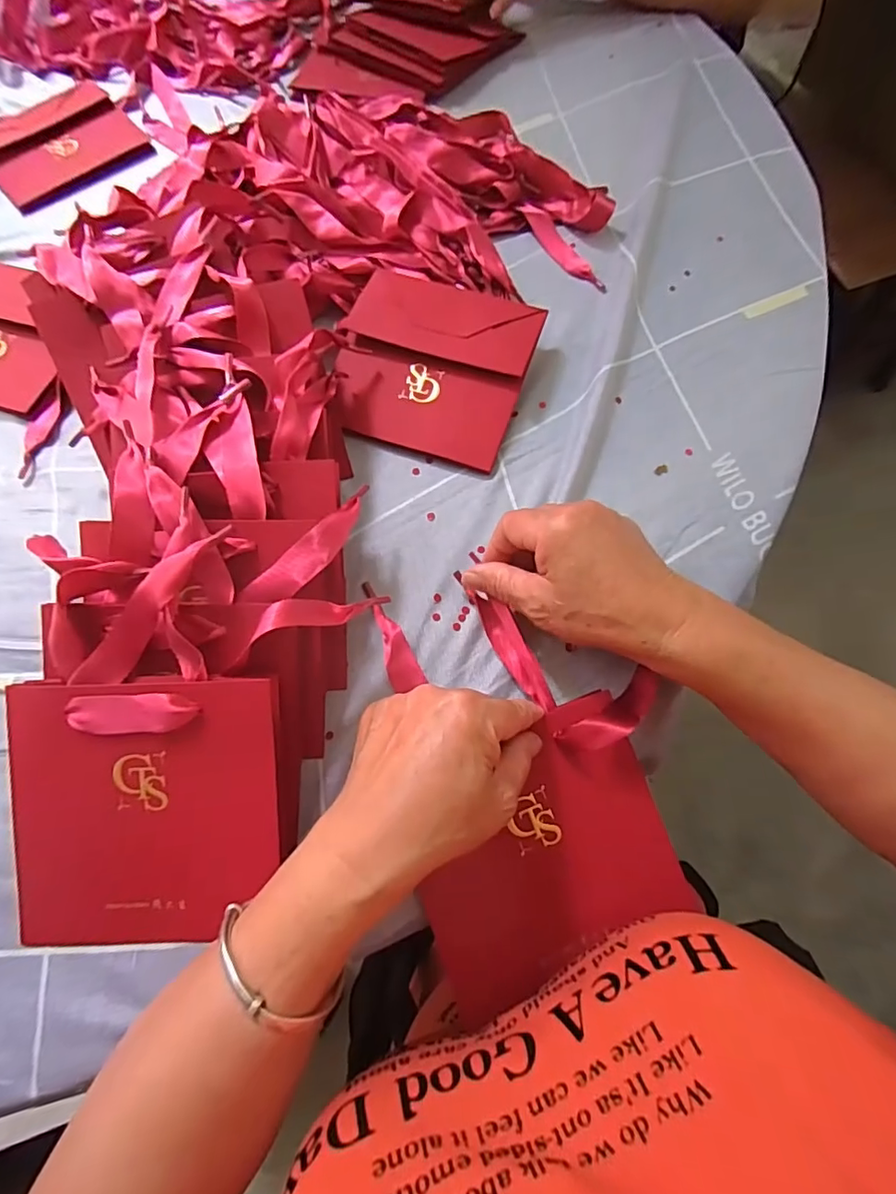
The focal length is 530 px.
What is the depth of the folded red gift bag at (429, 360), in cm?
39.1
